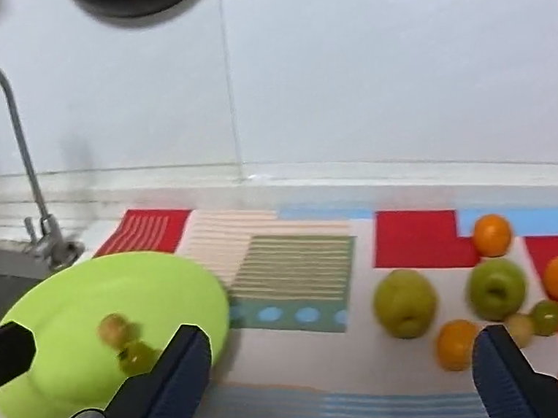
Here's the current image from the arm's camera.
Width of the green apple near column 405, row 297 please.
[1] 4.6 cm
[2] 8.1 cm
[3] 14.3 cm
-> [1] 4.6 cm
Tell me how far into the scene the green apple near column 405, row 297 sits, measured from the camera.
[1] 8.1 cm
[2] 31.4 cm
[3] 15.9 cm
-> [2] 31.4 cm
